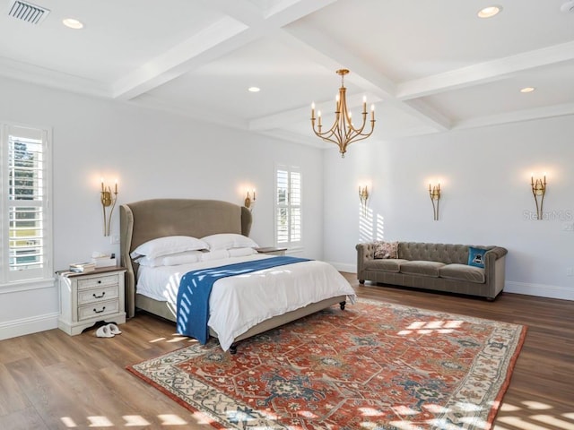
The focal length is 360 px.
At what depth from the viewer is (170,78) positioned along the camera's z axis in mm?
3922

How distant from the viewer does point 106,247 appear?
4734mm

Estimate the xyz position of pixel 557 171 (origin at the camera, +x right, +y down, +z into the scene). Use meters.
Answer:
(4.27, -0.69, 5.67)

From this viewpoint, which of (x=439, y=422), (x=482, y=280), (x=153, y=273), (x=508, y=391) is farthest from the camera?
(x=482, y=280)

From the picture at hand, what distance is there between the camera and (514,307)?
16.9ft

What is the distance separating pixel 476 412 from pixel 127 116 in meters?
5.08

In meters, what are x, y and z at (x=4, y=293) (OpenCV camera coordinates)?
(-3.07, 0.85, 3.91)

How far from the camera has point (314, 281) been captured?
174 inches

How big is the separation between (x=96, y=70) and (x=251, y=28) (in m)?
2.30

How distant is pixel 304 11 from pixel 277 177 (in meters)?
4.72

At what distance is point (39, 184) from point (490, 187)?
6.76m

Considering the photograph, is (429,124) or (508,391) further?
(429,124)

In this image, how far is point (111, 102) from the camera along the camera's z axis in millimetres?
4781

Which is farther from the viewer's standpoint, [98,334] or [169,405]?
[98,334]

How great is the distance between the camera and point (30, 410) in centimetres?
256

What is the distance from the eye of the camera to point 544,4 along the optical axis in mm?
2777

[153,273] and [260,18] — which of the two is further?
[153,273]

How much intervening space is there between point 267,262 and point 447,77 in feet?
10.3

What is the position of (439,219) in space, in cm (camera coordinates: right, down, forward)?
(289, 9, 684)

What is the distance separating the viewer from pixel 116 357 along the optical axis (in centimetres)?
343

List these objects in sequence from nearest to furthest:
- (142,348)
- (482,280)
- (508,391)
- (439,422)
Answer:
1. (439,422)
2. (508,391)
3. (142,348)
4. (482,280)

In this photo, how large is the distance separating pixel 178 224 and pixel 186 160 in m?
1.03

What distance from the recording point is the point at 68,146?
14.4 feet
